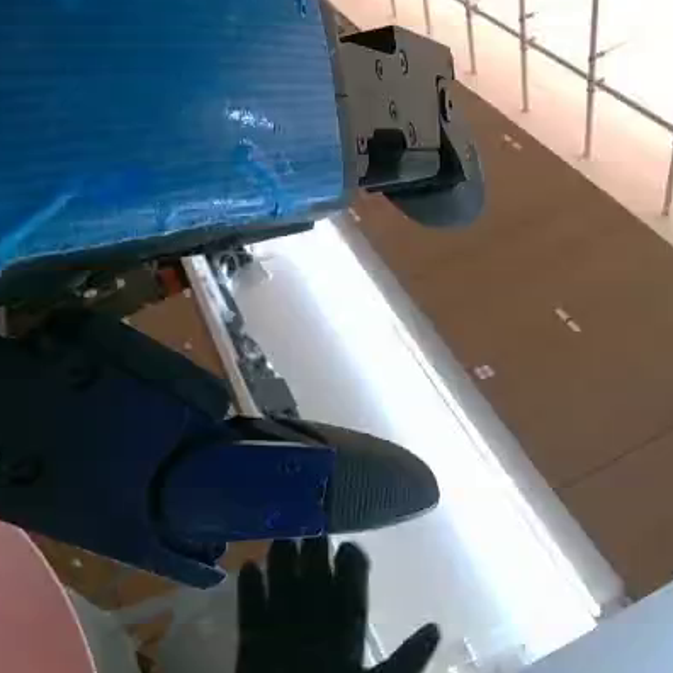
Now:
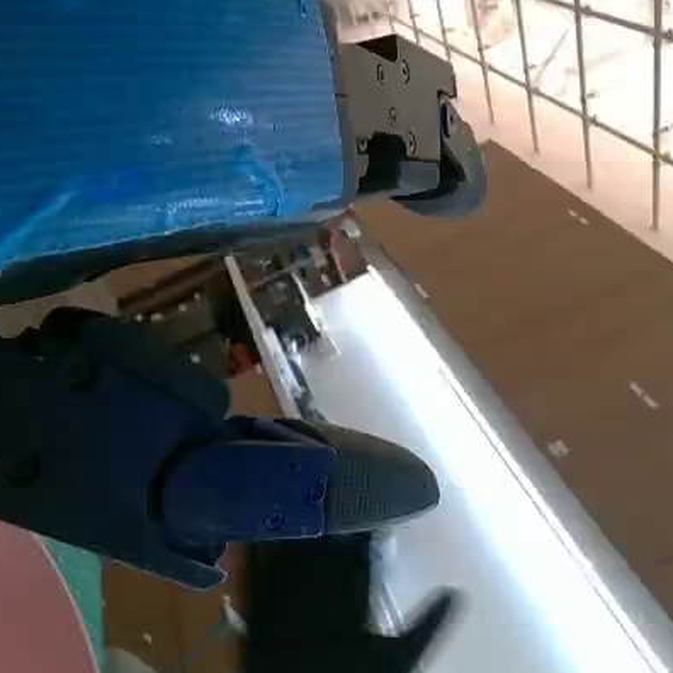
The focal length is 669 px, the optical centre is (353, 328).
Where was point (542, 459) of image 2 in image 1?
[470, 383]
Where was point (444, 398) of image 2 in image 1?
[376, 323]
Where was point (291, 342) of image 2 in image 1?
[221, 266]
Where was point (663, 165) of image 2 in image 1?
[597, 91]
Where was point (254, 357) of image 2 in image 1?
[183, 283]
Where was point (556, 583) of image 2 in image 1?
[479, 500]
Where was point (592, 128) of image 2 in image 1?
[529, 50]
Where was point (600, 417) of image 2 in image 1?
[526, 341]
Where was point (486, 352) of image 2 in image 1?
[418, 277]
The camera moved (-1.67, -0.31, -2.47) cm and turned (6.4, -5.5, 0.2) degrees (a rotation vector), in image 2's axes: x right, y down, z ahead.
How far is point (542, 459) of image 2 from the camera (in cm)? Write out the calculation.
Same point in image 1: (470, 383)
Lens distortion: small
Without the rotation = (470, 383) rotated by (-6.4, 5.5, -0.2) degrees = (540, 461)
Disparity in x = 540 - 542 = -2 px, too small to triangulate
Depth ≈ 223.8 cm
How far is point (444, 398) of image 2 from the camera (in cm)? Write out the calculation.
Same point in image 1: (376, 323)
Lens distortion: small
Without the rotation = (376, 323) rotated by (-6.4, 5.5, -0.2) degrees = (441, 398)
Disparity in x = 441 - 444 = -3 px, too small to triangulate
Depth ≈ 270.6 cm
